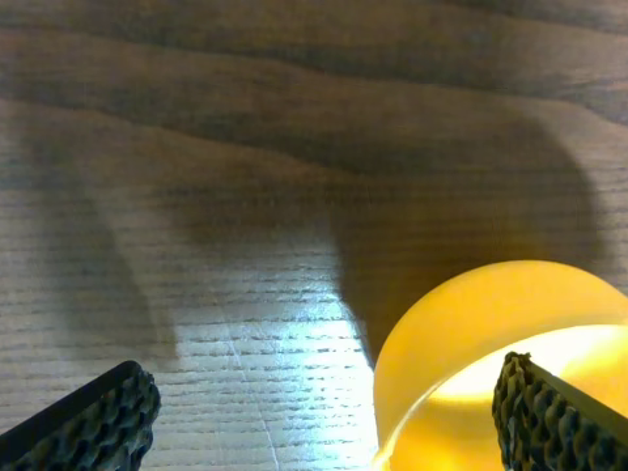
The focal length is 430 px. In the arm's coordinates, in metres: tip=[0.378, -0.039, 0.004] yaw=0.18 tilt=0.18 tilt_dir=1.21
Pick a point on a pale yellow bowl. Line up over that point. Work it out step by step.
Pale yellow bowl: at (538, 308)
Where the gripper would land: (319, 352)
Gap right in the picture ≈ 0.039 m
Gap up in the picture ≈ 0.024 m
Picture right, in the arm's axes = (cos(yaw), sin(yaw)) = (cos(0.18), sin(0.18)) = (0.984, 0.179)
Picture up, in the arm's axes = (-sin(yaw), cos(yaw)) = (-0.179, 0.984)
Move = gap right × picture right + gap up × picture up = 0.039 × (0.984, 0.179) + 0.024 × (-0.179, 0.984) = (0.034, 0.031) m
New position = tip + move = (0.378, -0.039) + (0.034, 0.031) = (0.412, -0.008) m
Distance to move = √(0.034² + 0.031²) = 0.046 m
Already lined up (within 0.02 m)? 0.046 ≥ 0.02, so no
